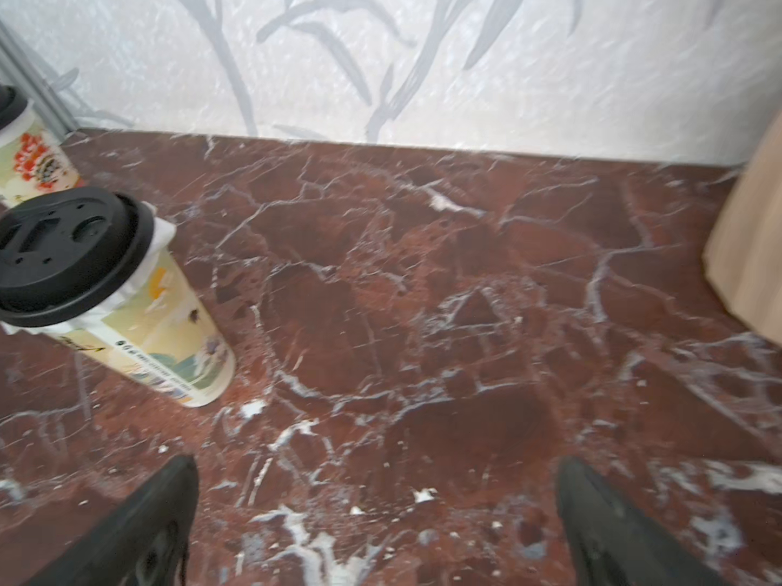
<question>Which direction along each gripper axis, and how far, to get the fingertips on the black lid seen at (66,246)? Tell me briefly.</question>
<answer>Move 16.7 cm to the left, 0.8 cm up and 11.6 cm forward.</answer>
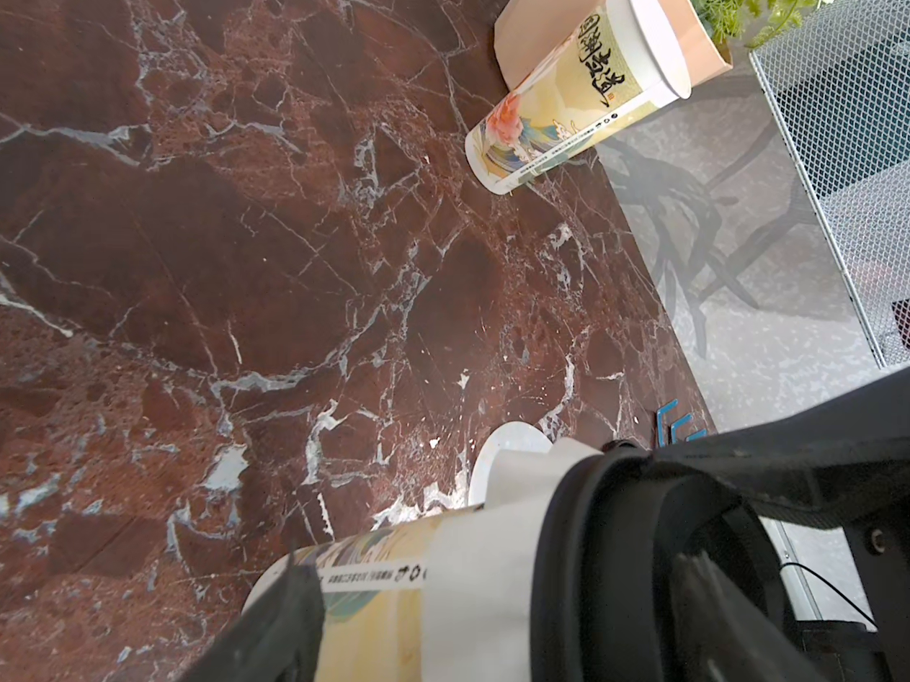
<question>Which direction along each gripper axis, and how far, to get the fingertips on the cup seen at (612,73)? Tell me briefly.</question>
<answer>Move 8.0 cm to the right, 7.5 cm up and 30.5 cm forward.</answer>
